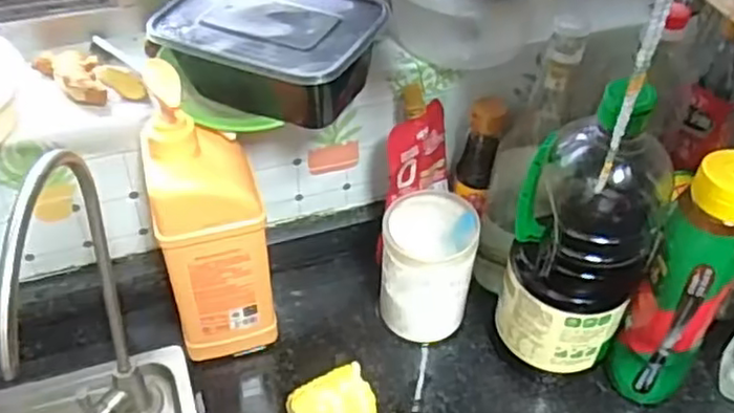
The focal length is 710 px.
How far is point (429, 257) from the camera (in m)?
0.62
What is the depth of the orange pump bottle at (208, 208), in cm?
57.8
